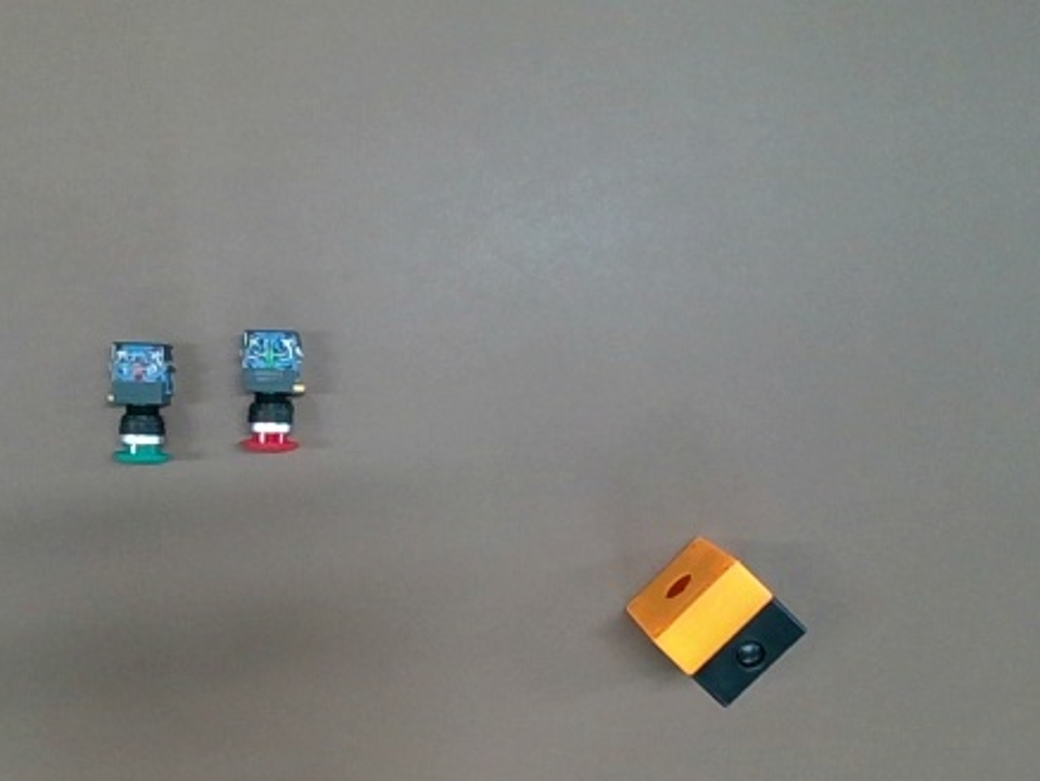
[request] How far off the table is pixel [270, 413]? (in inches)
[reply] It's 1 inch up.
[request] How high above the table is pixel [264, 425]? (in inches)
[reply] It's 1 inch up.
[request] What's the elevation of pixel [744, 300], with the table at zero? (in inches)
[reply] It's 0 inches up.
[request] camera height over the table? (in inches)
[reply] It's 25 inches up.
